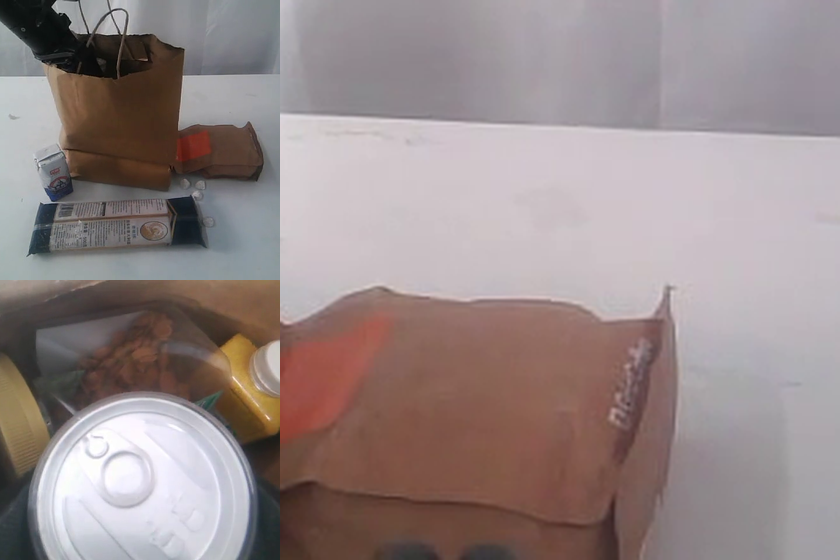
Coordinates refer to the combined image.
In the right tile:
What is the depth value of the pouch at column 405, row 426?
39.0 cm
What is the depth value of pixel column 775, row 396?
49.5 cm
What is the depth value of pixel column 357, row 71?
83.9 cm
What is the depth value of pixel column 494, row 447?
38.0 cm
